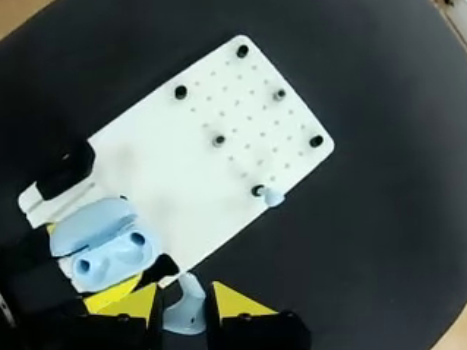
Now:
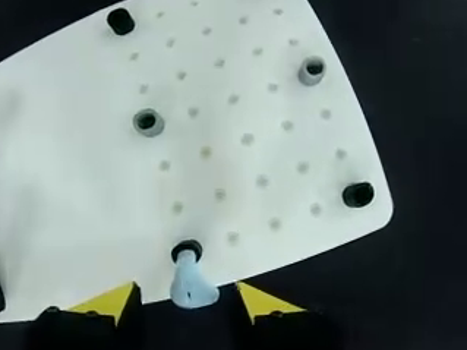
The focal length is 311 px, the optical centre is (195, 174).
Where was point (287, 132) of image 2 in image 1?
[277, 125]
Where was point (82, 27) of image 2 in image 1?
[155, 100]
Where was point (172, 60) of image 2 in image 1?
[213, 107]
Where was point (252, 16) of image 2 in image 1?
[243, 73]
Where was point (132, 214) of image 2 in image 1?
[226, 185]
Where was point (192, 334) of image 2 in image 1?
[271, 233]
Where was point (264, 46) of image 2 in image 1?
[253, 88]
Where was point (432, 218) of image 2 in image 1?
[354, 141]
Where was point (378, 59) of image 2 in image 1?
[305, 75]
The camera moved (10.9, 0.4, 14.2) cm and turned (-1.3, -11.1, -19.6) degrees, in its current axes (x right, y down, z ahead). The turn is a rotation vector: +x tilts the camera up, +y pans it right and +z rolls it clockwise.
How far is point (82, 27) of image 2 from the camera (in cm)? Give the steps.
Same point in image 1: (155, 100)
Lens distortion: too large to triangulate
Depth by eye ~ 15.6 cm
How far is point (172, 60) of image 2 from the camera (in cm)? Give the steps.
Same point in image 1: (213, 107)
Lens distortion: too large to triangulate
Depth by eye ~ 14.6 cm
